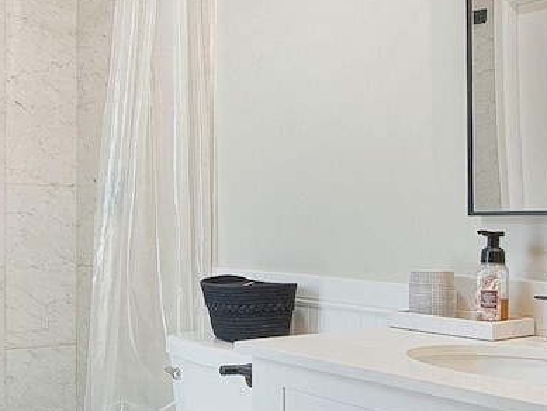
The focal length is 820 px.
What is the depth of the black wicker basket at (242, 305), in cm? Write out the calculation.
Edges: (205, 306), (295, 306)
Real size ≈ 21.8 cm
Size in pixels = 295 − 205 = 90 px
Depth = focal length × real size / size in pixels = 820 × 21.8 / 90 = 198.6 cm
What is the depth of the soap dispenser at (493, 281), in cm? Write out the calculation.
Edges: (492, 230), (491, 322)
Real size ≈ 16.7 cm
Size in pixels = √((492 − 491)² + (322 − 230)²) = 92 px
Depth = focal length × real size / size in pixels = 820 × 16.7 / 92 = 148.8 cm
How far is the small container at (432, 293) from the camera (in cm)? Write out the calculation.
Edges: (408, 294), (457, 294)
Real size ≈ 9.5 cm
Size in pixels = 457 − 408 = 49 px
Depth = focal length × real size / size in pixels = 820 × 9.5 / 49 = 159.0 cm
